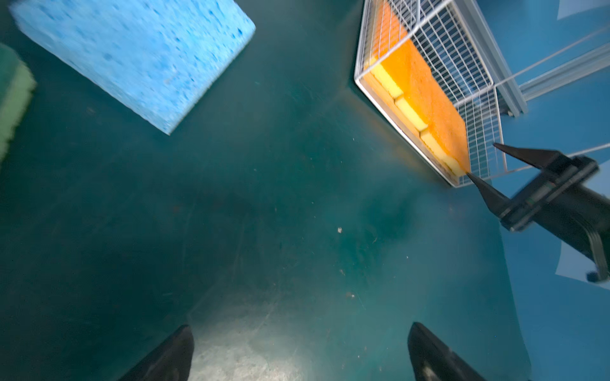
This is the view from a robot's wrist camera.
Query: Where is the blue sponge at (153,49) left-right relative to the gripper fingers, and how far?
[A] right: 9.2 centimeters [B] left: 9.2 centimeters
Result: [B] left: 9.2 centimeters
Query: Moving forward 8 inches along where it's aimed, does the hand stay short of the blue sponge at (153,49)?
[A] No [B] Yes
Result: [A] No
